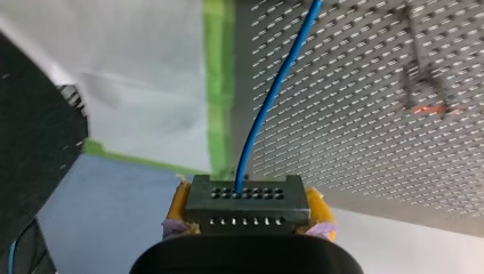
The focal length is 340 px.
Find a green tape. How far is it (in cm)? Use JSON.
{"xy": [217, 43], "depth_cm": 46.1}
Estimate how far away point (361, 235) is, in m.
0.721
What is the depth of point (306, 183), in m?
0.636
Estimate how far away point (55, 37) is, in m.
0.540
